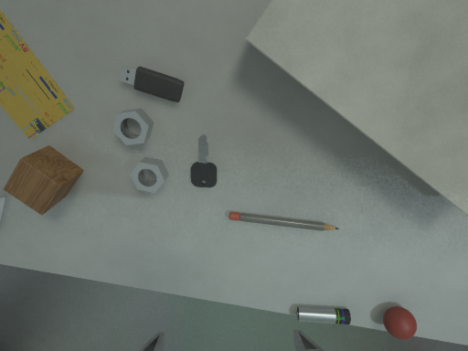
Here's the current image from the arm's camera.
If the gripper were to line up with the nut seen at 125,131, would it shift left or right?

left

how far do the fingers have to go forward to get to the box seen at 384,75
Give it in millimetres.

69

how far r the fingers from the plug
Give it in millimetres.

178

How much lateral travel brings the tool tip in line with the pen in millimetres?

right 46

The battery: how far in front of the fingers, along the direction the hand points in millimetres?

144

